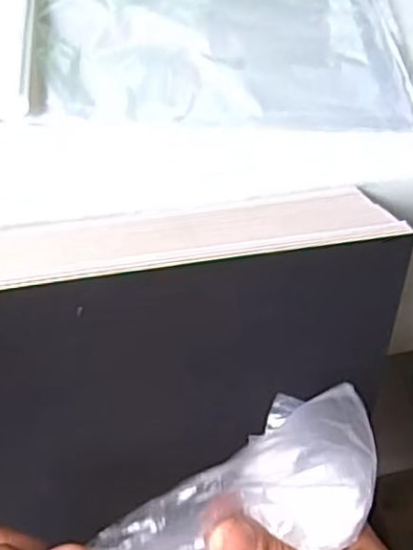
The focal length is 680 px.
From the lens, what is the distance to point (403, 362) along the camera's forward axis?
1180 millimetres

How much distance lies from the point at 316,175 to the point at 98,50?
136mm

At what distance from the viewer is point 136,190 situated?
0.30 m

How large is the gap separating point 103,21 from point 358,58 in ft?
0.47

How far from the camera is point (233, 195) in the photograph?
0.31 metres

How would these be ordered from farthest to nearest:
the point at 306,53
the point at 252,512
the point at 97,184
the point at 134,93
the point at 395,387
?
the point at 395,387
the point at 306,53
the point at 134,93
the point at 97,184
the point at 252,512

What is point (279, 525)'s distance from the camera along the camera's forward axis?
228 millimetres

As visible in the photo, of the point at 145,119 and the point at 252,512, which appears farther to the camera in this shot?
the point at 145,119

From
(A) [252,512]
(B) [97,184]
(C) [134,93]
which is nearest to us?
(A) [252,512]

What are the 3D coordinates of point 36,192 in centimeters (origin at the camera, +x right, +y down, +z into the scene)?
(-7.5, -3.7, 29.8)

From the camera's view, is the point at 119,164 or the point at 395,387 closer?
the point at 119,164

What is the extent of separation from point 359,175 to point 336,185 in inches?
0.54

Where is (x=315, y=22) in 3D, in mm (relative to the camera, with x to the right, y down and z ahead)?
(63, -146, 392)

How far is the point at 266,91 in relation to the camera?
34.3 cm

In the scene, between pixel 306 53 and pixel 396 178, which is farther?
pixel 306 53

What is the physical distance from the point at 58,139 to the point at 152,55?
0.08 meters

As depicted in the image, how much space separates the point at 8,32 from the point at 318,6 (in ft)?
0.60

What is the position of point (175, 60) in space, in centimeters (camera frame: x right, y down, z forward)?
(-1.7, -11.3, 35.6)

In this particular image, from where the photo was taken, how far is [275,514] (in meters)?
0.23

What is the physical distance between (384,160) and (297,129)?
0.04 meters

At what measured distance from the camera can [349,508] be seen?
0.758ft

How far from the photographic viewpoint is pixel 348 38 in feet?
1.25

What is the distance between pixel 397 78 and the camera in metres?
0.36
